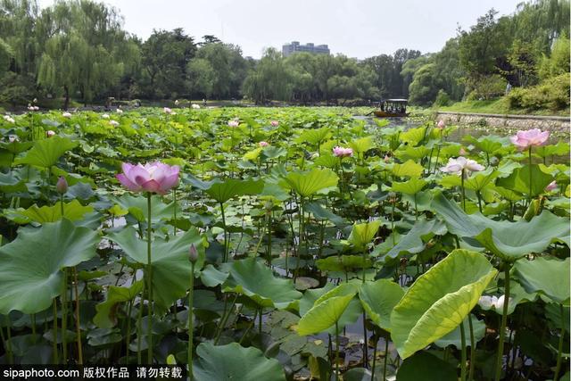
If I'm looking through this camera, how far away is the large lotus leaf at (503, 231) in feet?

7.5

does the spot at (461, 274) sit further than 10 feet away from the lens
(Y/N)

N.

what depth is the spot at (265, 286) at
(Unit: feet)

7.8

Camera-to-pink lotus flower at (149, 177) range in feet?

7.4

